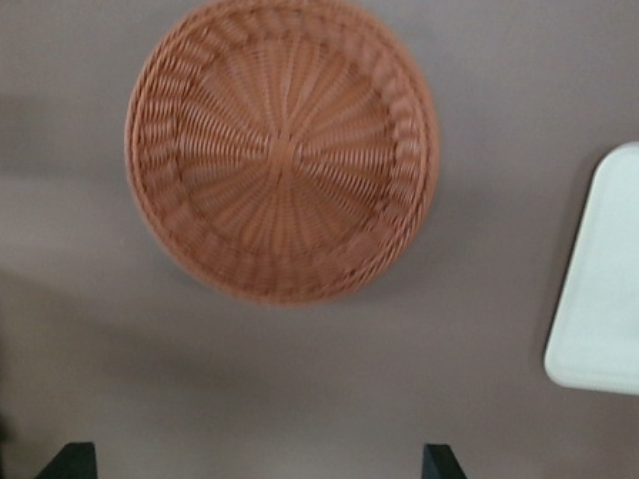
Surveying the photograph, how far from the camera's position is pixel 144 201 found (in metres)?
0.541

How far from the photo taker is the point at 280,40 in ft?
1.746

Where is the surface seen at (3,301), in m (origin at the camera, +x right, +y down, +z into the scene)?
(-0.375, 0.074, 0.641)

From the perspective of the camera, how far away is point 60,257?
0.620m

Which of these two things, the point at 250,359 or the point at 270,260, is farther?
the point at 250,359

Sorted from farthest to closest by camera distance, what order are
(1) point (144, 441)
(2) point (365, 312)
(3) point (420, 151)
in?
(1) point (144, 441)
(2) point (365, 312)
(3) point (420, 151)

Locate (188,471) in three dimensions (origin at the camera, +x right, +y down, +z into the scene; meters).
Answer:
(-0.169, 0.300, 0.693)

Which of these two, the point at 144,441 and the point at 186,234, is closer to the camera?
the point at 186,234

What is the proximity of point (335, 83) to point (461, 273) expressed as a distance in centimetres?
23.6

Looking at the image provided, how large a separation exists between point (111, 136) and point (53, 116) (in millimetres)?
64

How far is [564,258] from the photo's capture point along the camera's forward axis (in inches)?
22.96

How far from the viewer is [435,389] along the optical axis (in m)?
0.637

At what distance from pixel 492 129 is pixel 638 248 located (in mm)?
198

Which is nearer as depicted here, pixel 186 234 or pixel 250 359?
pixel 186 234

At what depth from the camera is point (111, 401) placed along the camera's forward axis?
0.671m

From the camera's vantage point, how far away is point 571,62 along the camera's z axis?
53.1 cm

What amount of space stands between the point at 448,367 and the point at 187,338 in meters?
0.304

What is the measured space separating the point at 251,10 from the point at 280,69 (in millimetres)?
62

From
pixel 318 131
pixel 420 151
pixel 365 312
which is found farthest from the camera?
pixel 365 312

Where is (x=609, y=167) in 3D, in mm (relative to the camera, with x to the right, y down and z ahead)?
(284, -70, 553)

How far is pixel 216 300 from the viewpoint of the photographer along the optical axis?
2.042ft

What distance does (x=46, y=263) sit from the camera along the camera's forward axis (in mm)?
624

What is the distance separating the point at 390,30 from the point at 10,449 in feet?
2.267
